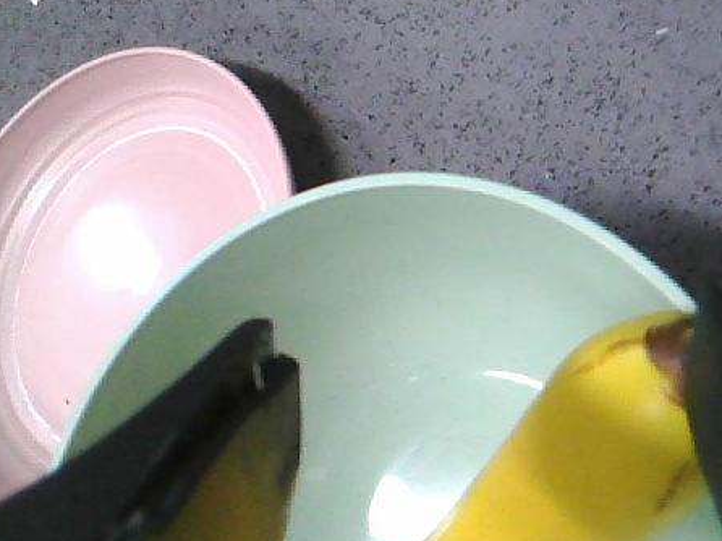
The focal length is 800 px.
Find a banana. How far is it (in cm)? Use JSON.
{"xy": [607, 449], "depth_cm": 14.6}
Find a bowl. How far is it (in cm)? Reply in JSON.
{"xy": [394, 269], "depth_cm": 23.1}
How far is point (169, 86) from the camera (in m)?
0.354
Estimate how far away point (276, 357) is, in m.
0.104
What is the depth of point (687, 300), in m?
0.163
